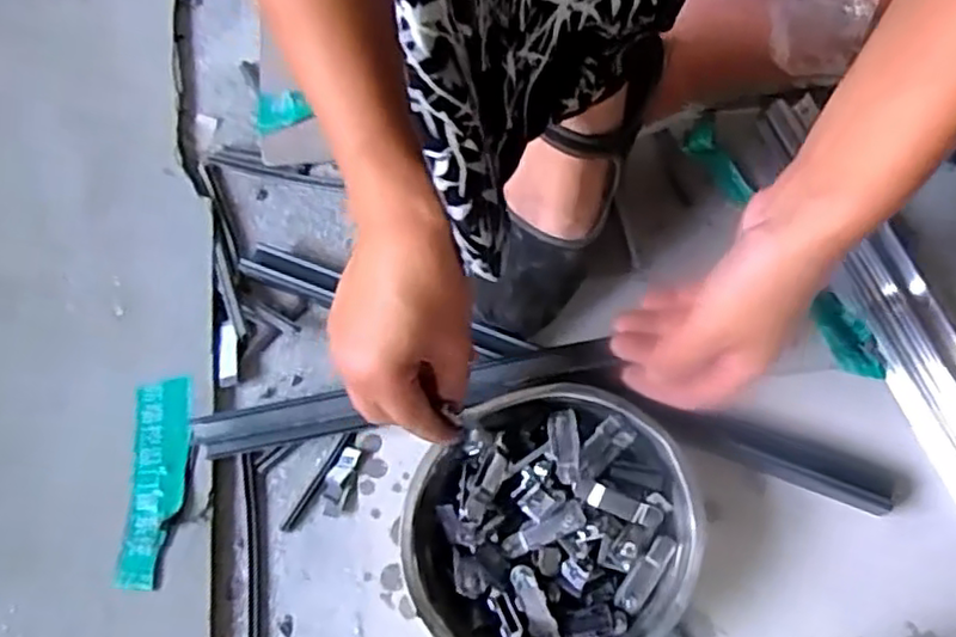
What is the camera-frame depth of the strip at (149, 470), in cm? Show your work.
Opposite edges: (170, 377), (146, 590)
Real span across the line of sight: about 14.9 cm
Span in pixels = sqrt((170 - 146)^2 + (590 - 377)^2) = 214 px
Focal length: about 770 px
Depth = focal length * real span / span in pixels = 770 * 14.9 / 214 = 53.6 cm
